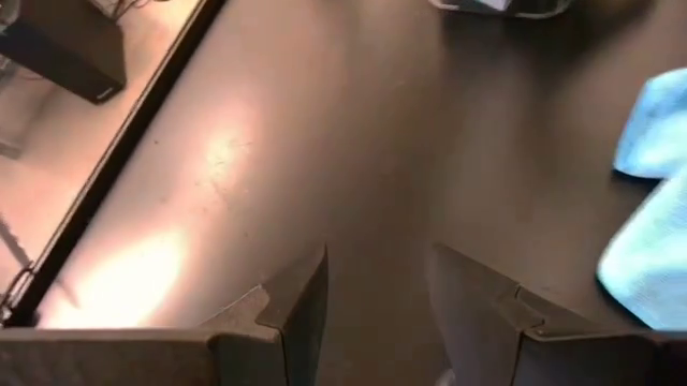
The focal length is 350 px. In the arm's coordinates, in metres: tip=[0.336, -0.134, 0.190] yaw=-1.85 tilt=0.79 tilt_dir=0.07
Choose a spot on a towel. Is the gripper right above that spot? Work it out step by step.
Towel: at (642, 264)
Going straight down, the gripper lands at: (437, 305)
Error right in the picture ~ 0.132 m
Error up in the picture ~ 0.018 m
Picture right, in the arm's axes = (cos(yaw), sin(yaw)) = (cos(-1.85), sin(-1.85)) = (-0.276, -0.961)
Picture up, in the arm's axes = (-sin(yaw), cos(yaw)) = (0.961, -0.276)
Move = error right * picture right + error up * picture up = 0.132 * (-0.276, -0.961) + 0.018 * (0.961, -0.276) = (-0.019, -0.132) m
Target = tip + move = (0.336, -0.134) + (-0.019, -0.132) = (0.317, -0.266) m
Length of the move = sqrt((-0.019)**2 + (-0.132)**2) = 0.133 m
Lined up (within 0.02 m)? 0.133 >= 0.02, so no
